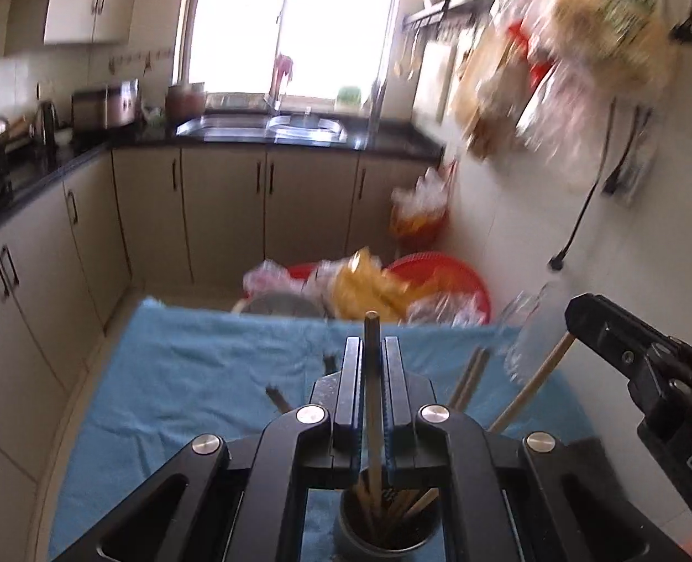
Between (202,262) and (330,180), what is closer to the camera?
(330,180)

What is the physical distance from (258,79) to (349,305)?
4.913ft

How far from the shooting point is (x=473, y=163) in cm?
103.8

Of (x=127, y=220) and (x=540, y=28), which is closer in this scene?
(x=540, y=28)

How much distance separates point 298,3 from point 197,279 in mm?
1552

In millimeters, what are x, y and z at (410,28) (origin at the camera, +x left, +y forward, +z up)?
(-296, 1322, 1248)

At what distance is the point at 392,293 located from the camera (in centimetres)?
87.4

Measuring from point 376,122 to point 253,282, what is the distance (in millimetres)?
1167

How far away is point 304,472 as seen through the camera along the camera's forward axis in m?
0.068

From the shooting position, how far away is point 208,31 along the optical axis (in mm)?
1400

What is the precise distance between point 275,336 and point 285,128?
3.859 feet

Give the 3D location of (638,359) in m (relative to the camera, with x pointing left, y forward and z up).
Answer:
(-0.096, 0.079, -0.028)

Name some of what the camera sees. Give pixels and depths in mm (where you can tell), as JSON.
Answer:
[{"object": "dark wooden chopstick", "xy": [372, 389]}, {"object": "blue cloth", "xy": [193, 372], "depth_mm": 416}, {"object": "round dark cup", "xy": [388, 526], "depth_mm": 223}]

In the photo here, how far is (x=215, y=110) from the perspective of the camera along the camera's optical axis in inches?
62.34

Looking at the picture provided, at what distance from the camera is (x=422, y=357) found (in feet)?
1.637

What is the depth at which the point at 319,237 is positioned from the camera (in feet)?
4.872

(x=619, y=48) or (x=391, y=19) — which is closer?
(x=619, y=48)

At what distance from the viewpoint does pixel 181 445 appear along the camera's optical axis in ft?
1.066
